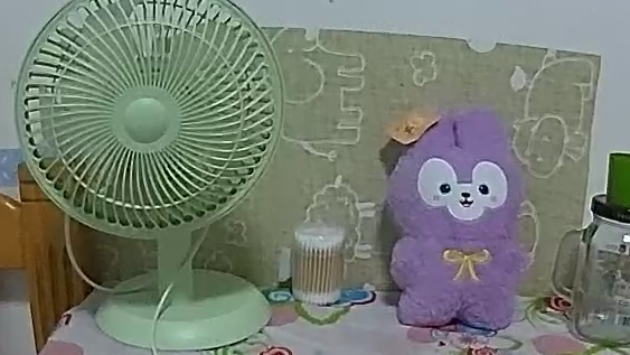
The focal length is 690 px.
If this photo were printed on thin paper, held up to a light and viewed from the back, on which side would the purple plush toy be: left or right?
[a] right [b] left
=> b
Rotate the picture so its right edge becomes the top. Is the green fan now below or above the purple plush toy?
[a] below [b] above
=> a
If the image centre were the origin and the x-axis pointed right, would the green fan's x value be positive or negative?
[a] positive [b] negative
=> b
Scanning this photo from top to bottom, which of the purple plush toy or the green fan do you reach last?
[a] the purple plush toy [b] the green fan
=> a
